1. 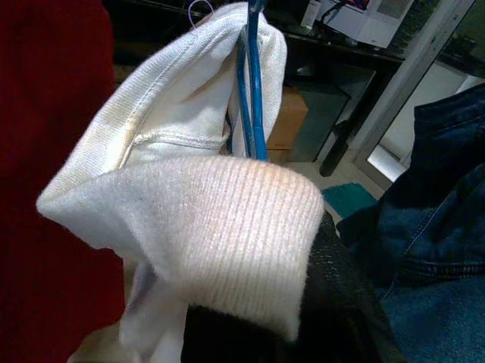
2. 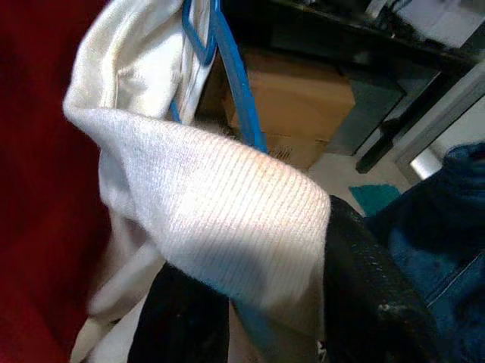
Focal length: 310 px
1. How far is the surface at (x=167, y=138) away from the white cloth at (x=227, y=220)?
~2.1 centimeters
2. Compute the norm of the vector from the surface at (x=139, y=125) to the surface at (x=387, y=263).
~5.9 centimeters
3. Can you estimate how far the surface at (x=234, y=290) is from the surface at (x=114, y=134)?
~4.4 centimeters
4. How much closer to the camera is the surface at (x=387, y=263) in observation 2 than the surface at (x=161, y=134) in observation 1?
8.1 centimeters
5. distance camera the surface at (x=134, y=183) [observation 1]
~6.5 centimeters
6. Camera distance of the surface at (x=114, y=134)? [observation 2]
~7.2 centimeters
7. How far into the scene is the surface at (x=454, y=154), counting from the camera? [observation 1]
~31.6 centimeters
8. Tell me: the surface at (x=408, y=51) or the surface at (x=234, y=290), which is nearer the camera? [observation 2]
the surface at (x=234, y=290)
